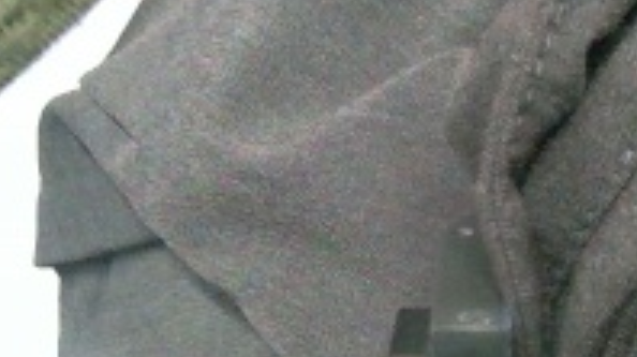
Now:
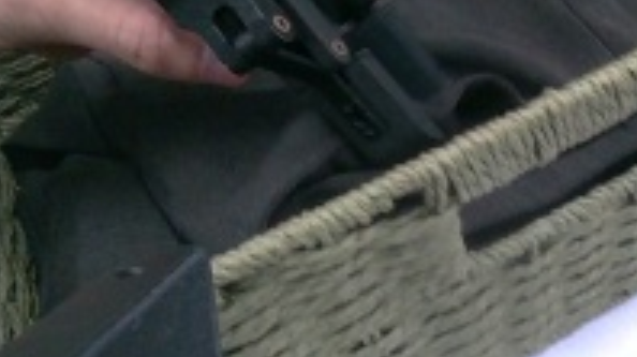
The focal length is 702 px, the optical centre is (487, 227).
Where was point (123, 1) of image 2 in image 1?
out of view
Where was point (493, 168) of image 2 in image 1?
out of view
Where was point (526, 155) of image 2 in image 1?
out of view
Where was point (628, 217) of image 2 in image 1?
out of view
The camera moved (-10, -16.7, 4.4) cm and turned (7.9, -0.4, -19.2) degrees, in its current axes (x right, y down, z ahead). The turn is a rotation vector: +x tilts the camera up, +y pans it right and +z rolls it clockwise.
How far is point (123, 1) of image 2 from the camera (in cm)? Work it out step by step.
In image 1: out of view, so can't triangulate
Depth ≈ 21.3 cm
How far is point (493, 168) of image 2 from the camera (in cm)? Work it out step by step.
In image 1: out of view, so can't triangulate
Depth ≈ 17.3 cm
